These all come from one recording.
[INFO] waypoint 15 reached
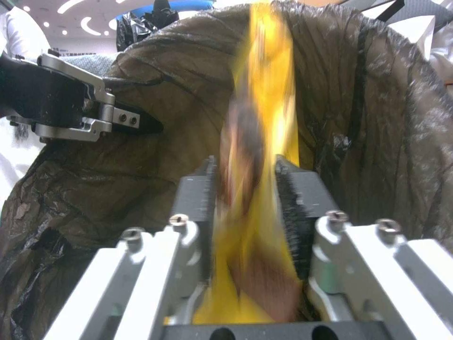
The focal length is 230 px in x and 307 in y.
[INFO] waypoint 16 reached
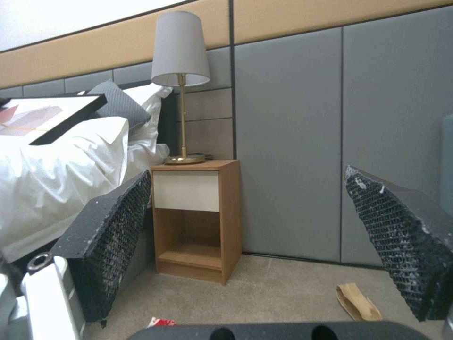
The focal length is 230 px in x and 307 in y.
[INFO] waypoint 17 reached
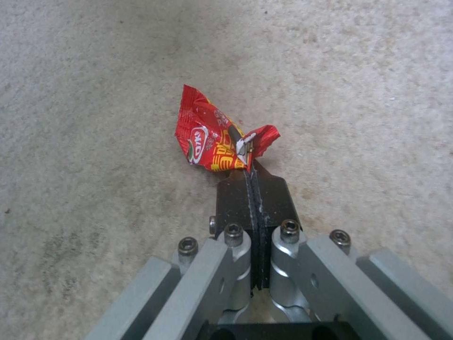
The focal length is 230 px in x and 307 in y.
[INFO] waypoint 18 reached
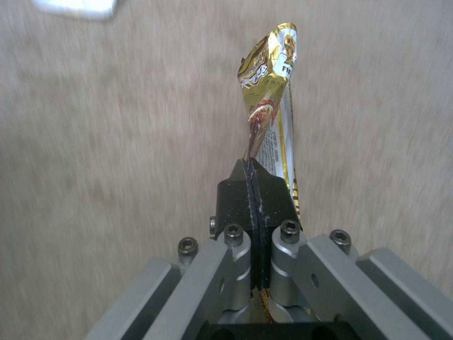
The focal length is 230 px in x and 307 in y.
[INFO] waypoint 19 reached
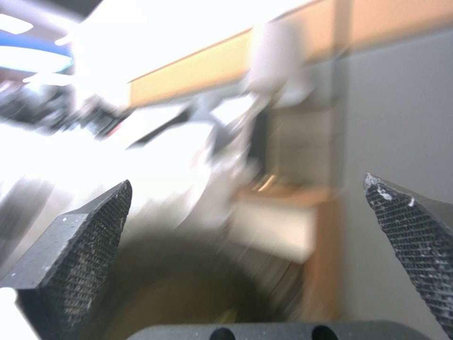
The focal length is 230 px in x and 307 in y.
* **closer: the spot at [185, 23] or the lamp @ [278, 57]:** the lamp @ [278, 57]
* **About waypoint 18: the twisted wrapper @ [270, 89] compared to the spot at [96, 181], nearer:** the twisted wrapper @ [270, 89]
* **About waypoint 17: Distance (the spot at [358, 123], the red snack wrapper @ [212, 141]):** 9.6 cm
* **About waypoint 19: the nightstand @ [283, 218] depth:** 81.9 cm
